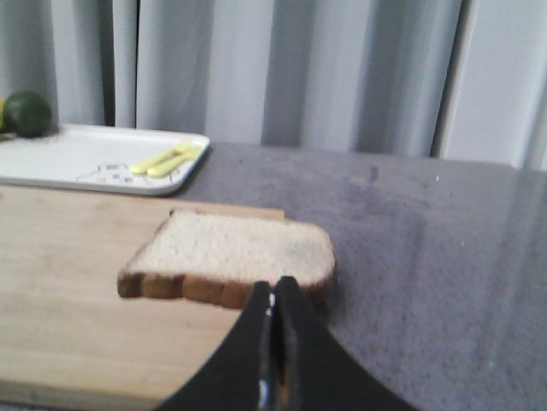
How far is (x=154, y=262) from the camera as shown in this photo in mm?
279

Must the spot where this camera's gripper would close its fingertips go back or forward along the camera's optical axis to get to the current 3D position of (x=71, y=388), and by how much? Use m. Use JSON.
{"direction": "forward", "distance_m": 0.087}

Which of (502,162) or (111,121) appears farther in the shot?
(111,121)

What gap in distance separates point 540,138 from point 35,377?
2.498 feet

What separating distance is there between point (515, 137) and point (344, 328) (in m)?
0.589

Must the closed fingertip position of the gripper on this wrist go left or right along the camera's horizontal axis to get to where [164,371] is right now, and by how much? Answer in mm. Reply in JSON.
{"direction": "left", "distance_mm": 57}

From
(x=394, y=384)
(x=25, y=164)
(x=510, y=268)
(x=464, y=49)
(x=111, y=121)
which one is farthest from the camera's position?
(x=111, y=121)

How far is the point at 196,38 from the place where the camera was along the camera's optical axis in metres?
0.744

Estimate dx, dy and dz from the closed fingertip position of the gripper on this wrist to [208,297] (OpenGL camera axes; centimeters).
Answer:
(-4.2, -3.3, -15.2)

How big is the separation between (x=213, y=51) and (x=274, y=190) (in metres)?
0.352

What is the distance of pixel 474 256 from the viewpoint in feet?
1.295

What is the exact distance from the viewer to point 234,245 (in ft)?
1.024

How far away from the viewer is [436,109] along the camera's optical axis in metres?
0.740

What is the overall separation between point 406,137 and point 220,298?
59.9cm

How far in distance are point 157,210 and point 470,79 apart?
21.73 inches

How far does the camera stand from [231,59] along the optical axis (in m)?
0.742

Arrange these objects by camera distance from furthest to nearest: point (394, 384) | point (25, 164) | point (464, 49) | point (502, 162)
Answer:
point (502, 162)
point (464, 49)
point (25, 164)
point (394, 384)

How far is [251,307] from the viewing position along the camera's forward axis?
95 mm

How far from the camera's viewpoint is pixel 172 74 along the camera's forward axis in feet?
2.432

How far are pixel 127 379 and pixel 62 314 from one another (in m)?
0.070

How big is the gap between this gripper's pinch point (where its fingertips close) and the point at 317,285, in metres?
0.159

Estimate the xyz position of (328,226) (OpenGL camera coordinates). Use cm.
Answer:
(6.0, -3.2, -43.7)

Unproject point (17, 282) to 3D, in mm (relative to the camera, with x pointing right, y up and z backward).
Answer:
(-165, -56, -277)

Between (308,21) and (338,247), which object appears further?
(308,21)

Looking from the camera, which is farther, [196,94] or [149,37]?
[196,94]

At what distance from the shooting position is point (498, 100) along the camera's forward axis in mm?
691

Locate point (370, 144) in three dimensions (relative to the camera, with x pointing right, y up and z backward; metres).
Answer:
(0.186, 0.096, -0.785)
